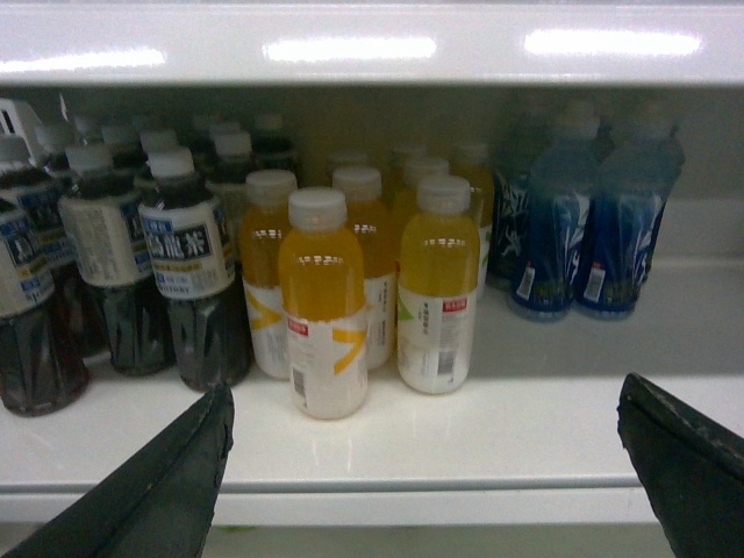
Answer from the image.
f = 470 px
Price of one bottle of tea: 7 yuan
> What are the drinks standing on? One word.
Shelf
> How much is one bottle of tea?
One bottle of tea costs 7 yuan.
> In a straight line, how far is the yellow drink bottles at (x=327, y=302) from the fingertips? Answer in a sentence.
Distance from the claw tips to the yellow drink bottles at (x=327, y=302) is estimated at 23.1 cm.
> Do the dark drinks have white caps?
Yes, the dark drinks have white caps.
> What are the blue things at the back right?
Blue drink bottles
